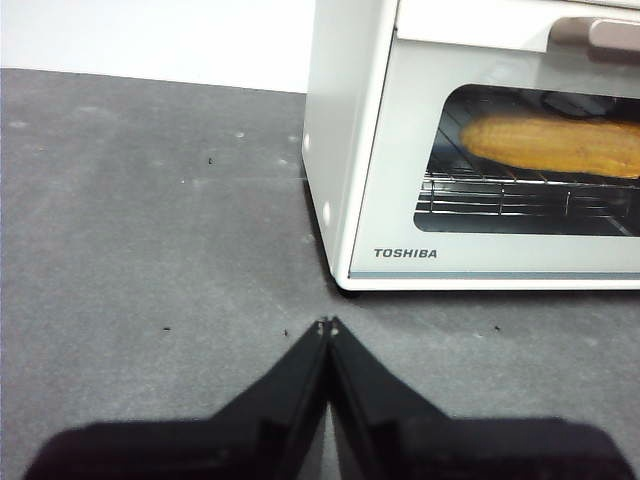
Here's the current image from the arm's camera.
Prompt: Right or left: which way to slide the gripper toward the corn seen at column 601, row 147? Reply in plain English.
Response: From the hand's current position, the corn seen at column 601, row 147 is to the right.

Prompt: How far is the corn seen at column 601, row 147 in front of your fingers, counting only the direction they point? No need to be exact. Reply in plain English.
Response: Along the gripper's pointing direction, the corn seen at column 601, row 147 lies ahead of the fingertips by 16 cm.

